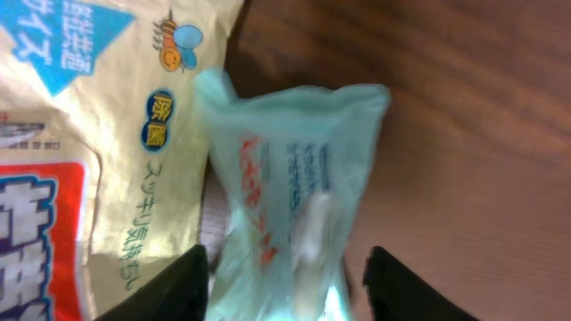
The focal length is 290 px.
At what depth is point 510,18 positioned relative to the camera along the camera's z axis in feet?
0.468

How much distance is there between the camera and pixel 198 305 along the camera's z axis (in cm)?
8.4

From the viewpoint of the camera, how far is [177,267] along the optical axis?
0.256 feet

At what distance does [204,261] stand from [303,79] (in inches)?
3.45

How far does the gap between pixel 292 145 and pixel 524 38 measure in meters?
0.134

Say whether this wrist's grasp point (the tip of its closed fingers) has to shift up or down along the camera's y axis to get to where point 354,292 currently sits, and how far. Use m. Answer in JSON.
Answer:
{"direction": "down", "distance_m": 0.036}

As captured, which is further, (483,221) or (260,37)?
(483,221)

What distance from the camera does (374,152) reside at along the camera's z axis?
0.469 feet

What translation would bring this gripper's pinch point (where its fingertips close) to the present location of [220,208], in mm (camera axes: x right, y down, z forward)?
(-29, -12, 38)

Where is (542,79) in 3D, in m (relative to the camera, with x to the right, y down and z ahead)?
(0.133, -0.043, 0.150)

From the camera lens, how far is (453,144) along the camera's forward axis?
0.489ft

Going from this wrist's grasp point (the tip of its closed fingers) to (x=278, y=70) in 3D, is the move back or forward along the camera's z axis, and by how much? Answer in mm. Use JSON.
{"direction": "forward", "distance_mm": 35}

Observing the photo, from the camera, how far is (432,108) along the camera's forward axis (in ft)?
0.473

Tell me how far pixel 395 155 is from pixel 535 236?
102 millimetres

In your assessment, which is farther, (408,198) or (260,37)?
(408,198)

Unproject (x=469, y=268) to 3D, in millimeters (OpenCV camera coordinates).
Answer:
(103, 61, 161)

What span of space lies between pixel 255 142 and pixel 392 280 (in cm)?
6.9

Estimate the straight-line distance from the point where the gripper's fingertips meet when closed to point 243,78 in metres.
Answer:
0.080

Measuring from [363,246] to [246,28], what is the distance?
4.70 inches

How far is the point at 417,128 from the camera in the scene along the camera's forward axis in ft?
0.475

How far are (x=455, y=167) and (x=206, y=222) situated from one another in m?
0.129

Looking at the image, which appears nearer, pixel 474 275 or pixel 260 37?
pixel 260 37

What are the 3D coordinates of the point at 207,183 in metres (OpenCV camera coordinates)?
(-0.035, 0.010, 0.129)

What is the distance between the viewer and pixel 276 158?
4.57 inches

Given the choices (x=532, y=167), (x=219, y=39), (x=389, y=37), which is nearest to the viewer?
(x=219, y=39)

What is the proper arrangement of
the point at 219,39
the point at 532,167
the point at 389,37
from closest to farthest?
1. the point at 219,39
2. the point at 389,37
3. the point at 532,167

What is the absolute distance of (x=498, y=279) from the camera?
16.5 centimetres
